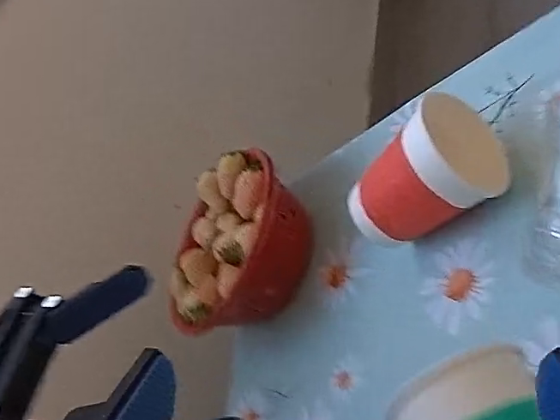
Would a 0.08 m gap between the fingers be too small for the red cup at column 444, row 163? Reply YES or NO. NO
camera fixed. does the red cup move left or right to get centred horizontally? Left
